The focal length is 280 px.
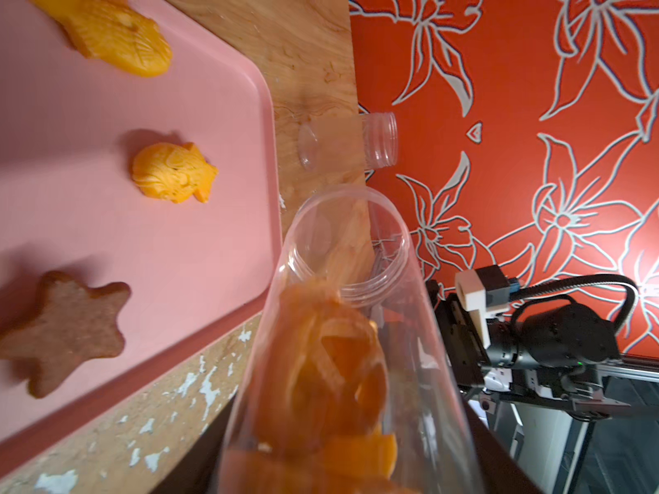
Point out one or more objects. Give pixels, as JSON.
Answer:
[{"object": "tilted jar", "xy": [340, 350]}]

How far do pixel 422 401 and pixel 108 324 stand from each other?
0.154 m

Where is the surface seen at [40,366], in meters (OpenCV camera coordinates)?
(-0.124, 0.048, 0.127)

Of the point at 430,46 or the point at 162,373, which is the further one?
the point at 430,46

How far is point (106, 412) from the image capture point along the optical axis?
0.154 m

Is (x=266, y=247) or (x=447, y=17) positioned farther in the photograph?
(x=447, y=17)

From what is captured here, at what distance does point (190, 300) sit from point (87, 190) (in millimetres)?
93

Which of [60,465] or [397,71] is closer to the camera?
[60,465]

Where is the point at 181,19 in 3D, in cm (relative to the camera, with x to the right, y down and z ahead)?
(-10.3, -14.9, 19.4)

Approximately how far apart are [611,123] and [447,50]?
0.362 m

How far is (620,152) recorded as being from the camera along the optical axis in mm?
540

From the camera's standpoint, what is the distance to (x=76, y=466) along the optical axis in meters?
0.156

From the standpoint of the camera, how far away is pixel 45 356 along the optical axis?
128 millimetres

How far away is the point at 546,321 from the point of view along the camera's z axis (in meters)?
0.330

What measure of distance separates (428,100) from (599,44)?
1.033 feet

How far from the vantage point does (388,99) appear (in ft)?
2.182

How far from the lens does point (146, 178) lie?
0.557 feet

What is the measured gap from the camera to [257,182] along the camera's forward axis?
0.284 metres
